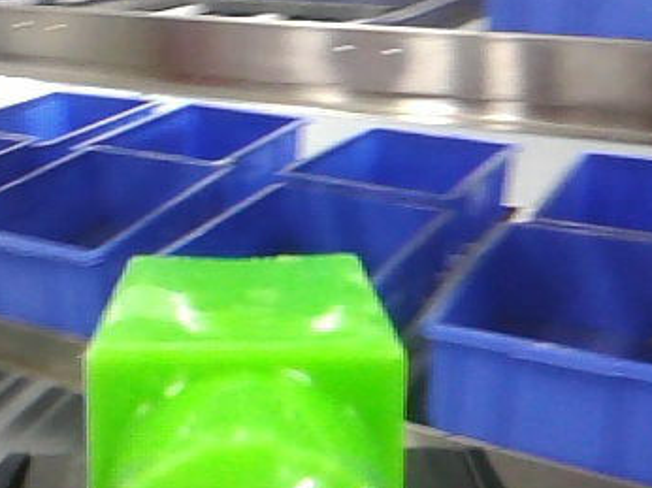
Prompt: How far does the camera sit from pixel (492, 372) in cm? Number only.
Response: 121

Prompt: How far apart are pixel (95, 40) and pixel (492, 372) in real space, point to point in cm? Number only.
Response: 65

Prompt: Tell me the distance from the camera to pixel (95, 40). [cm] Number only.
Response: 121

Prompt: What's the distance to pixel (389, 385) from the camera position in cm? Number only.
Response: 10

